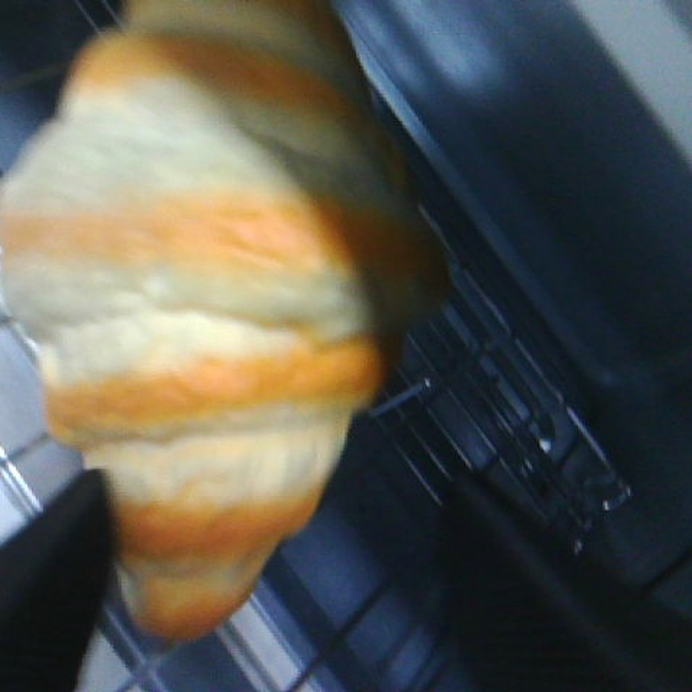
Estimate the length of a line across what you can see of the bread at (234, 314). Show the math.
True size ~ 9.6 cm
Endpoints: (109, 32), (318, 502)
Apparent size = sqrt((318 - 109)**2 + (502 - 32)**2) = 514 px
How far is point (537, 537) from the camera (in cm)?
9.1
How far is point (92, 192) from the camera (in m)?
0.12
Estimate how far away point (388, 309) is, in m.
0.13
